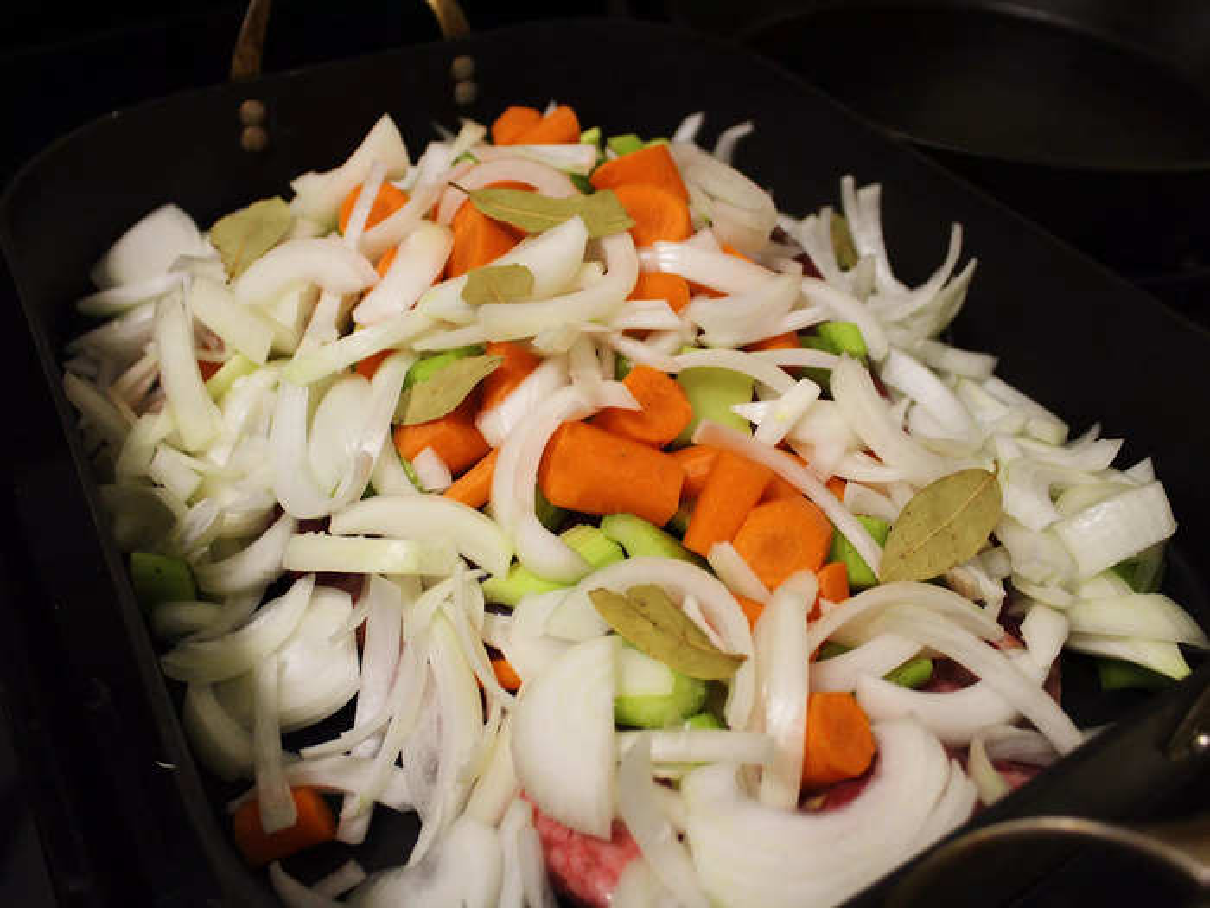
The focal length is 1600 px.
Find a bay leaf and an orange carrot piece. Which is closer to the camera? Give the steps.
Bay leaf: pixel (554, 210), depth ≈ 52.9 cm
Orange carrot piece: pixel (609, 474), depth ≈ 47.0 cm
Depths: 47.0 < 52.9
Answer: orange carrot piece
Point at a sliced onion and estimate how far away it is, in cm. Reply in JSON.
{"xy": [783, 689], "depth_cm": 43.2}
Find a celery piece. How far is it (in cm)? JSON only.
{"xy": [534, 583], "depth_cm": 47.3}
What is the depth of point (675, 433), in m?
0.491
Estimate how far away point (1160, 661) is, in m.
0.475
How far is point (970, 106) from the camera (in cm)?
68.2
